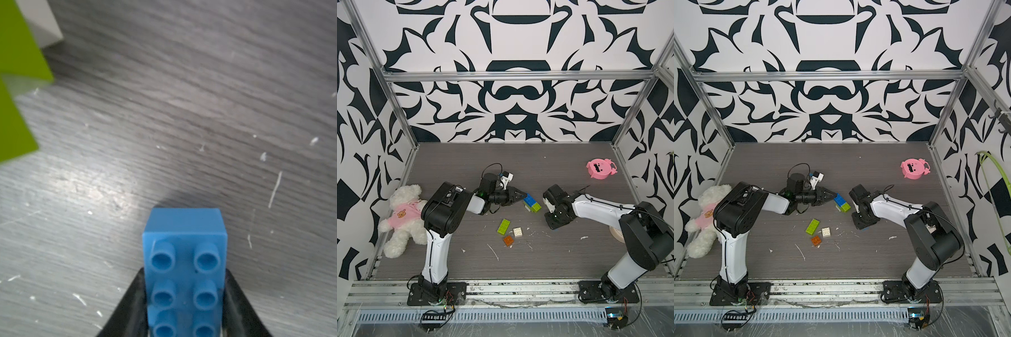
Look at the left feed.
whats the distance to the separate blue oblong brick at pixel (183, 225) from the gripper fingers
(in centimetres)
Measured at the fingertips, my distance to the separate blue oblong brick at pixel (183, 225) is 3.7 cm.
